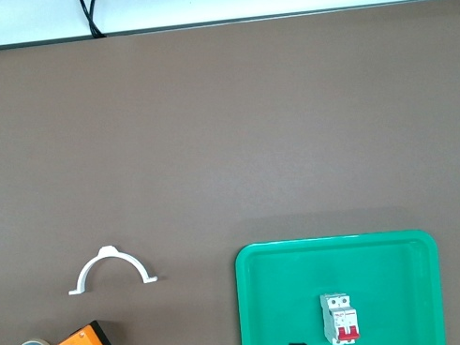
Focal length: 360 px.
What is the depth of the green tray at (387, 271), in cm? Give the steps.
Actual size ≈ 33.0 cm
Edge pixels: (241, 325), (441, 307)
Size in pixels = √((441 − 241)² + (325 − 307)²) = 201 px
Distance = focal length × actual size / size in pixels = 360 × 33.0 / 201 = 59.1 cm
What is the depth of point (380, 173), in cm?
61.8
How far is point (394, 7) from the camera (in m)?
0.617
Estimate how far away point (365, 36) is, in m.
0.619
